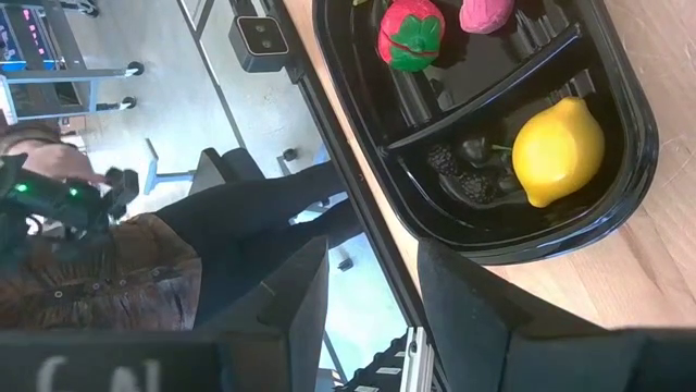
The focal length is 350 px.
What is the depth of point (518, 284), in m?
0.255
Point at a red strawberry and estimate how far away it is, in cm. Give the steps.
Location: (411, 28)
Edges: (380, 29), (441, 39)
Apparent size = sqrt((441 - 380)^2 + (39 - 29)^2) = 62 px
Physical size: about 4.0 cm
Distance = focal length * physical size / apparent size = 350 * 4.0 / 62 = 22.6 cm
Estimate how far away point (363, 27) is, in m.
0.270
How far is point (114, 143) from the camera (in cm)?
410.3
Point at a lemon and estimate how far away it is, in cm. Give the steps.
Location: (559, 142)
Edges: (539, 113), (577, 189)
Apparent size = sqrt((577 - 539)^2 + (189 - 113)^2) = 85 px
Physical size: about 4.4 cm
Distance = focal length * physical size / apparent size = 350 * 4.4 / 85 = 18.1 cm
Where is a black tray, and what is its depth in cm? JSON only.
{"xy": [561, 63], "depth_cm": 17.7}
